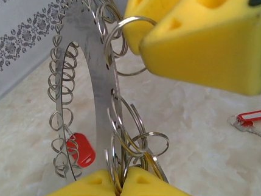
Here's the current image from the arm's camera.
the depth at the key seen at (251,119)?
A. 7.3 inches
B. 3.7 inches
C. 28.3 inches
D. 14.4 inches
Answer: D. 14.4 inches
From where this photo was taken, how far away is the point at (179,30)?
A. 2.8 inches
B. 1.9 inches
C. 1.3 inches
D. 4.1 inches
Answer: A. 2.8 inches
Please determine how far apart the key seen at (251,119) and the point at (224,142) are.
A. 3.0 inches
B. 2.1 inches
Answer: B. 2.1 inches
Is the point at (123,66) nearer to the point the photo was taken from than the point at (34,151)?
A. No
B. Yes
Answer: A. No
